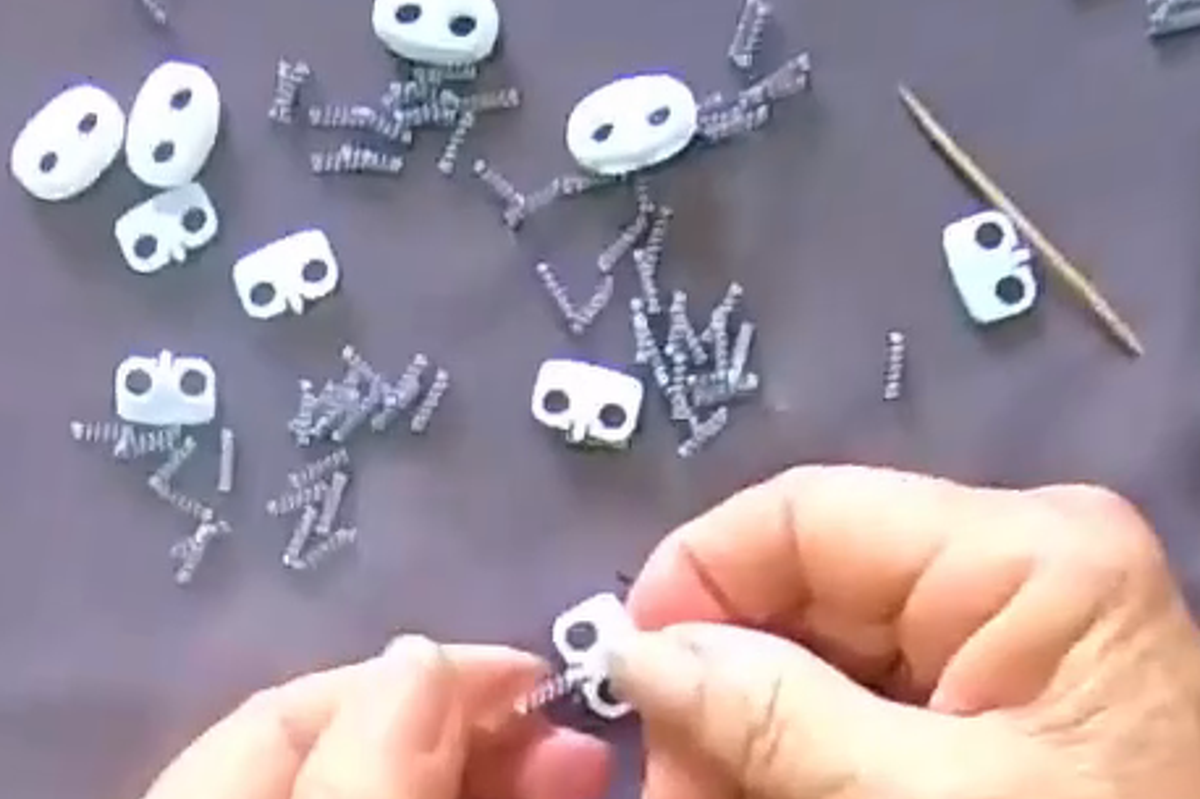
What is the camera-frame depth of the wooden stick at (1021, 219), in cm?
26.2
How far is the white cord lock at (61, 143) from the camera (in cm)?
27.8
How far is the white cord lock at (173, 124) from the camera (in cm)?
27.6
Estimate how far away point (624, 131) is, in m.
0.26
